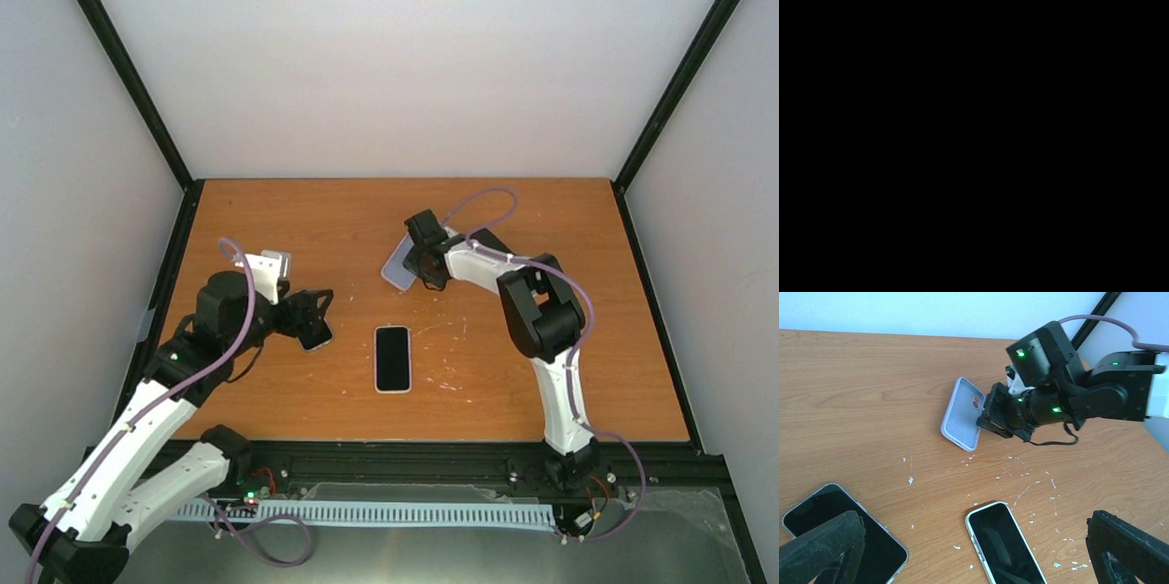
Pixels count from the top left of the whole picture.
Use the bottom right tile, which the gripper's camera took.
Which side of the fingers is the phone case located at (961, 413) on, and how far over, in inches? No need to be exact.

1 inch left

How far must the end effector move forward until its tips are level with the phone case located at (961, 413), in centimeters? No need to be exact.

About 37 centimeters

